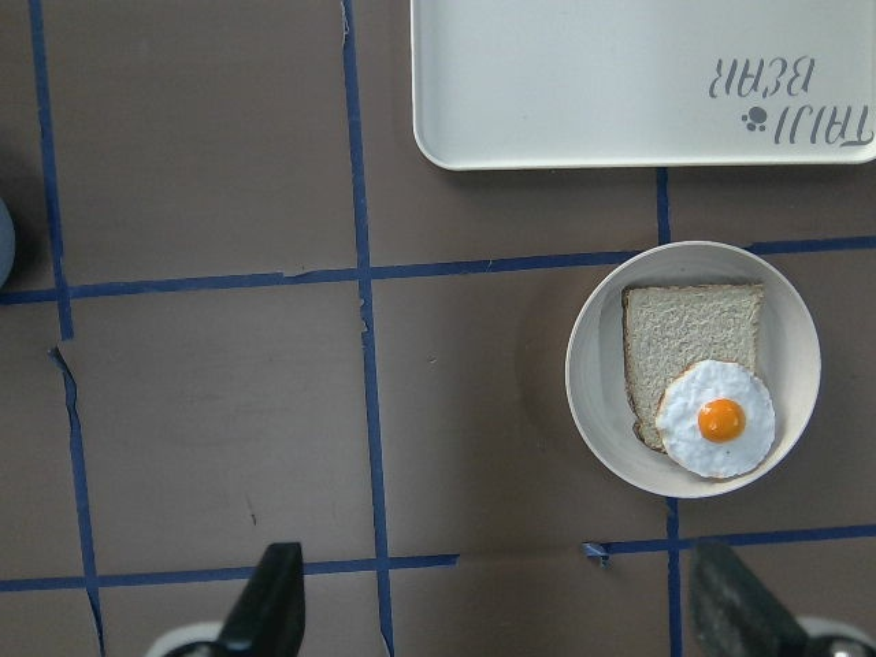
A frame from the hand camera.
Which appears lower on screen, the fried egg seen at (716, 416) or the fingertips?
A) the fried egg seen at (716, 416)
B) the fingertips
B
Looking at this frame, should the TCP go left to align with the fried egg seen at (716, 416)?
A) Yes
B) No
B
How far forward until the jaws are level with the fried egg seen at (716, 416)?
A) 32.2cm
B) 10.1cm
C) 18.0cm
A
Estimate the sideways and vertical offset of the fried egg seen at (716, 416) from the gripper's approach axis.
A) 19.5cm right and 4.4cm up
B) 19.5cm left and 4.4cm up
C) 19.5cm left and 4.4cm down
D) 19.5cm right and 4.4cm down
D
